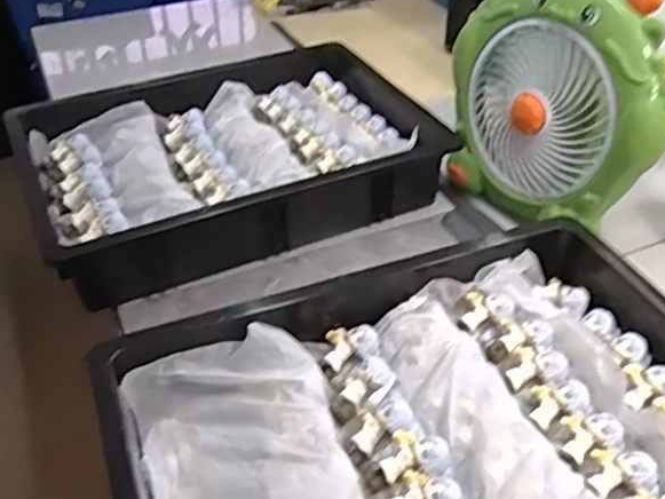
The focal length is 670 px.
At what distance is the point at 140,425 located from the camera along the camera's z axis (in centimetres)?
53.1

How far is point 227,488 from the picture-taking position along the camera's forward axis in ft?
1.528

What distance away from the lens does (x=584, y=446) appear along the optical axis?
486 millimetres

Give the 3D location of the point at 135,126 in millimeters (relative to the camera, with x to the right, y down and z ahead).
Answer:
(-262, -163, 903)

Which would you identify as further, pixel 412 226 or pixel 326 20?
pixel 326 20

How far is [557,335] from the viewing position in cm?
56.9

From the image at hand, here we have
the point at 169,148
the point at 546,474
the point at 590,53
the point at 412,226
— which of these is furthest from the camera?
the point at 169,148

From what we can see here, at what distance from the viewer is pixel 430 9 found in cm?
141.4

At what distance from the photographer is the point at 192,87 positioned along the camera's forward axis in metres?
0.956

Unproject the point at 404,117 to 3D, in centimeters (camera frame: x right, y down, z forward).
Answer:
(8.9, -16.2, 83.3)

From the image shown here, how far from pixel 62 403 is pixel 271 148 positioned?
1.141 m

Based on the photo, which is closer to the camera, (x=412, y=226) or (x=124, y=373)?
(x=124, y=373)

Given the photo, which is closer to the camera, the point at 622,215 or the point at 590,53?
the point at 590,53

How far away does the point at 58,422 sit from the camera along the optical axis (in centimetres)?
164.2

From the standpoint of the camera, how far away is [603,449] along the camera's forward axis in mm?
483

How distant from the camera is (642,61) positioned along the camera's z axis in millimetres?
598

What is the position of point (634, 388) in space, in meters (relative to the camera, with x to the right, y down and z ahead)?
(0.238, 0.110, 0.527)

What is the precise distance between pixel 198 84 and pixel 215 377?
21.47 inches

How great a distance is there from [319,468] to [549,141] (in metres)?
0.424

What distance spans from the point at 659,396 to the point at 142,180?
0.573 metres

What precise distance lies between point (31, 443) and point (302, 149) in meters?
1.225

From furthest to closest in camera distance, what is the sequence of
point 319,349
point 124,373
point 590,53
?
point 590,53
point 319,349
point 124,373

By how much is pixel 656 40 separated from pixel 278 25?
3.258 ft
